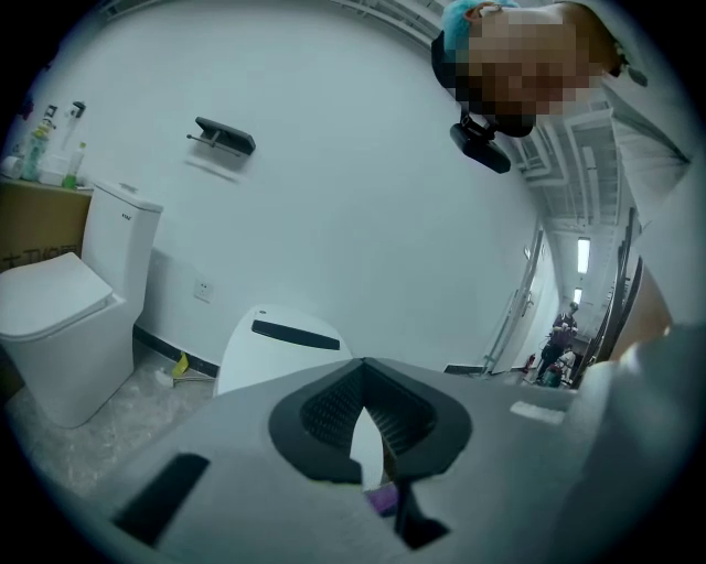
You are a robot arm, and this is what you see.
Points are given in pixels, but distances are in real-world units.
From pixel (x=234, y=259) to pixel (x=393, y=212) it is 74.1 centimeters.
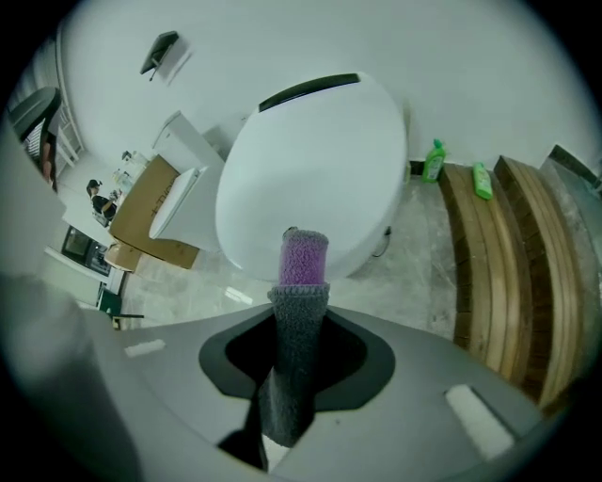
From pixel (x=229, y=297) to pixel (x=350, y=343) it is 80.4 centimeters.
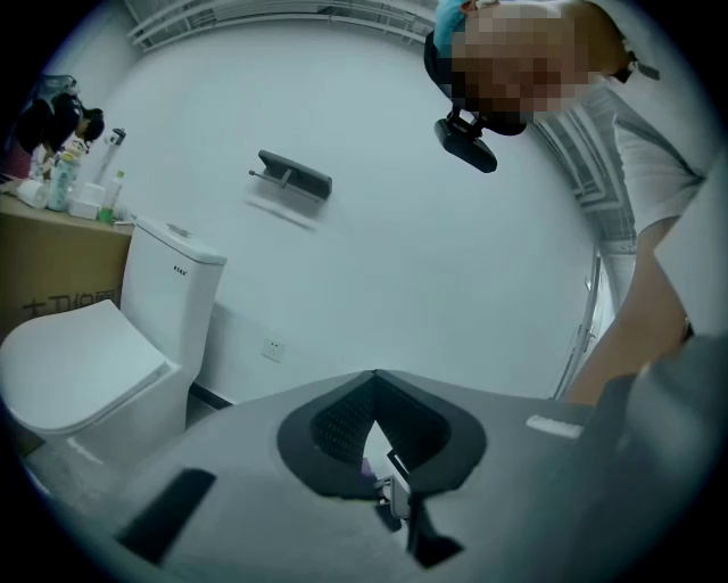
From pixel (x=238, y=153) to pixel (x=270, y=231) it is 40.9 centimeters.
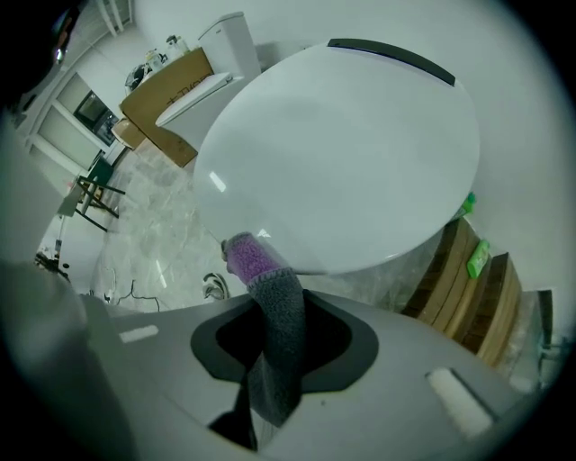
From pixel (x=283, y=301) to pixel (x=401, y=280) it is 60.8 centimeters.
